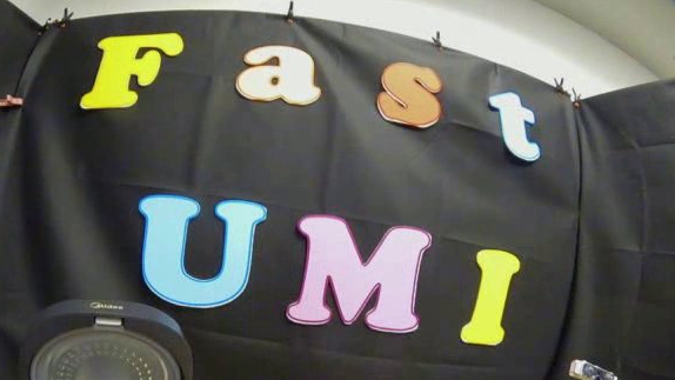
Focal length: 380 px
<question>What's the range from the camera to the point at (220, 232)? Use meters. Number only.</question>
<answer>0.941</answer>
<question>does the point at (506, 58) sit further than 3 m away from the lens</question>
<answer>Nope.</answer>
<question>Not the pixel distance, the real one: how far is the point at (466, 150) from the point at (315, 107)? Use meters. Number only.</question>
<answer>0.453</answer>
